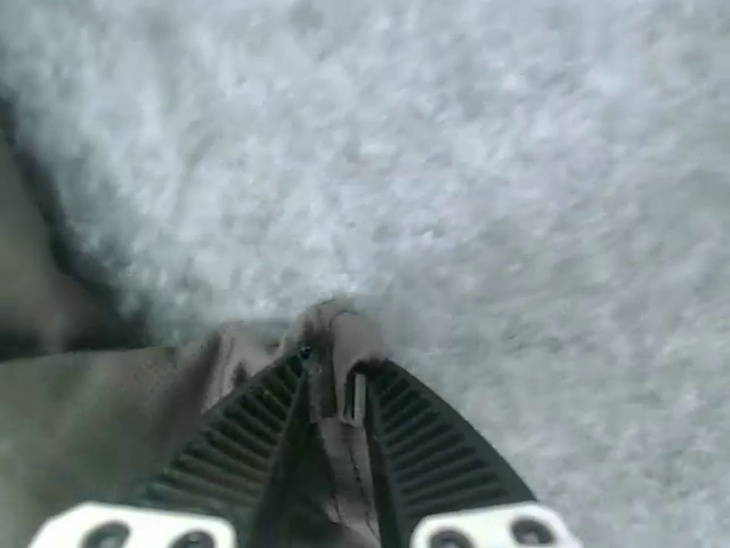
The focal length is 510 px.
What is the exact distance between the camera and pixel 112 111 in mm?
96

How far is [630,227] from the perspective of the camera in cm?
10.4

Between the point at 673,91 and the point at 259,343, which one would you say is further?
the point at 259,343

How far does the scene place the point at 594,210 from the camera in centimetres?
10.3

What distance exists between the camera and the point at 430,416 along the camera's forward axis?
0.103 meters

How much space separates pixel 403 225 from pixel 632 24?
5.3cm

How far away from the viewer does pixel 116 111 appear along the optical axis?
96 mm

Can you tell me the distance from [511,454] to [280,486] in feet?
0.223

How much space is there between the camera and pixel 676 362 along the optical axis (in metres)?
0.119

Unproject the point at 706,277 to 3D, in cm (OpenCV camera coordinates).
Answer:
(7.0, 0.1, 10.9)

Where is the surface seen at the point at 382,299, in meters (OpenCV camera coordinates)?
(0.001, 0.006, 0.113)

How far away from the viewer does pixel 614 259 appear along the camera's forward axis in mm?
107

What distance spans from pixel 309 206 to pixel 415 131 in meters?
0.025

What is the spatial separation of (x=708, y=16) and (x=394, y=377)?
0.294 ft

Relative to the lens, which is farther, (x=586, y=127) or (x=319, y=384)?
(x=319, y=384)

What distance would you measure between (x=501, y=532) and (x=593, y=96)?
0.244 feet

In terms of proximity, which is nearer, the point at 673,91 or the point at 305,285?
the point at 673,91

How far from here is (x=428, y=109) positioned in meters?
0.094

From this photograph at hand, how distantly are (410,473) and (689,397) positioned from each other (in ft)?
0.256

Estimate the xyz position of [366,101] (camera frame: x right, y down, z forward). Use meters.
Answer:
(-0.002, -0.032, 0.094)

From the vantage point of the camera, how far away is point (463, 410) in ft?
0.419
